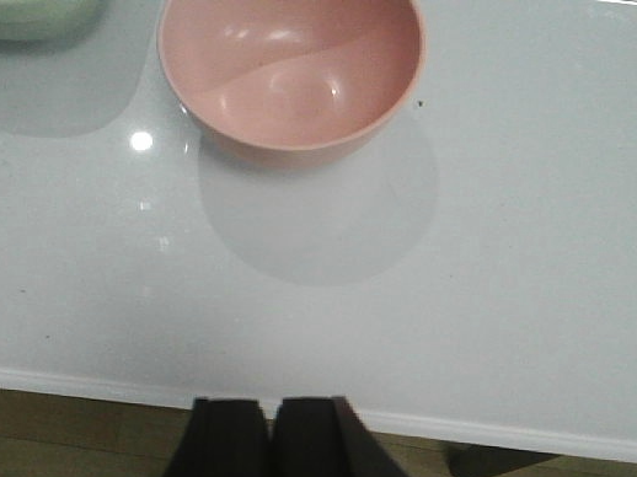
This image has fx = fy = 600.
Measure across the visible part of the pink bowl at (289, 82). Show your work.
Physical size ≈ 12.6 cm
Opposite edges: (170, 82), (413, 82)
Size in the image = 413 - 170 = 243 px
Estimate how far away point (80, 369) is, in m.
0.307
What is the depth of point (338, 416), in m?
0.100
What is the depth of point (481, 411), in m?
0.301
